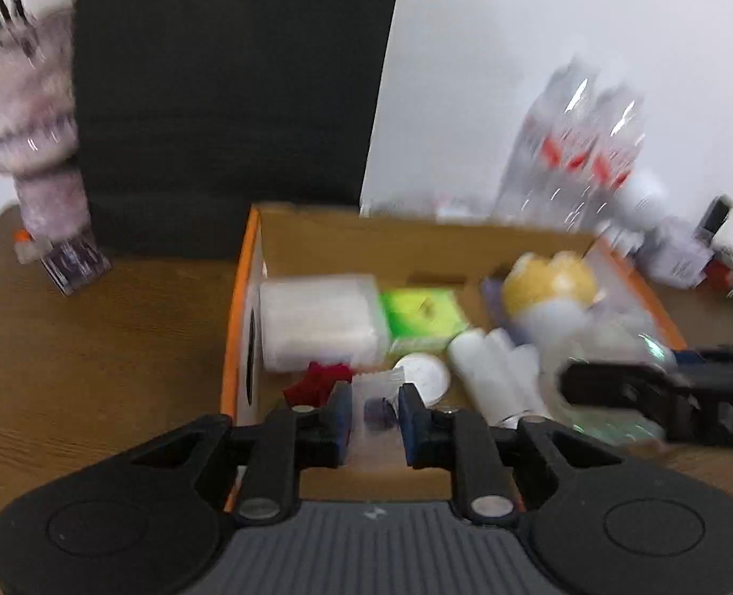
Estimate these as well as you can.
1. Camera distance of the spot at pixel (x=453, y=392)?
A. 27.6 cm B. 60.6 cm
A
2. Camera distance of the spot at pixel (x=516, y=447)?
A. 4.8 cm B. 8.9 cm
B
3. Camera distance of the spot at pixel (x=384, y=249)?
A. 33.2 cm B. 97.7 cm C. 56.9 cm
A
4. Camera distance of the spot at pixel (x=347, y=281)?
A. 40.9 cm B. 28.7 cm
B
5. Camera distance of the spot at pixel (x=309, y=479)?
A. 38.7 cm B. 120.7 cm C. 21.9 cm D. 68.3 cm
C
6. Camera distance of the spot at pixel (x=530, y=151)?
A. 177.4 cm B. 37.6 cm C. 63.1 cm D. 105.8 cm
B
